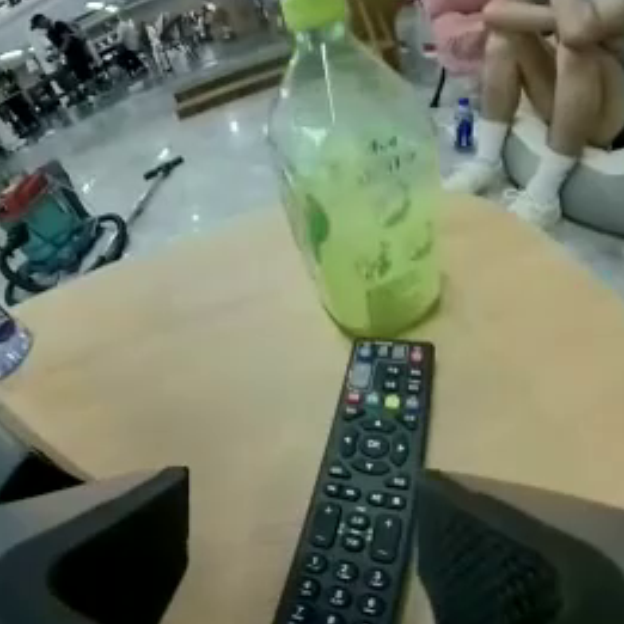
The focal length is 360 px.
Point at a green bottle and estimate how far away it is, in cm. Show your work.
Position in the image: (355, 190)
Endpoints: (279, 175), (436, 144)
Apparent span = √((436 - 279)² + (175 - 144)²) = 160 px
Real span ≈ 7.9 cm
Depth = focal length × real span / apparent span = 360 × 7.9 / 160 = 17.8 cm
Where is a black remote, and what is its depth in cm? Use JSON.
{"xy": [359, 527], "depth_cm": 14.3}
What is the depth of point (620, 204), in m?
0.718
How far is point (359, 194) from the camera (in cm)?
16.5
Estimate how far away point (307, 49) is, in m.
0.150
